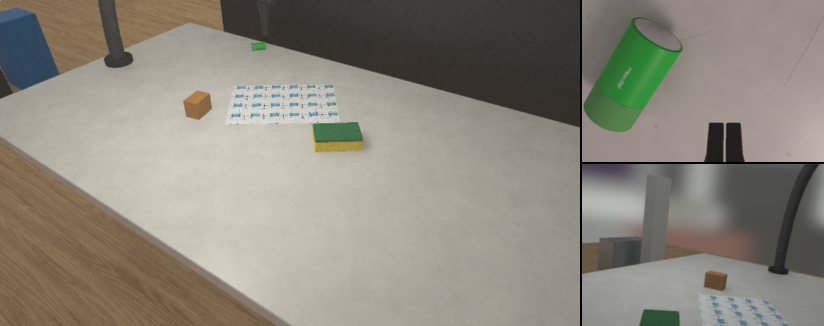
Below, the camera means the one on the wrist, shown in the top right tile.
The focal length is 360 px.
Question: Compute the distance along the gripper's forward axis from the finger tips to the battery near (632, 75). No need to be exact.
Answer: approximately 4 cm

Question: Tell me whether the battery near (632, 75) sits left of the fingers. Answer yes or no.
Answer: yes

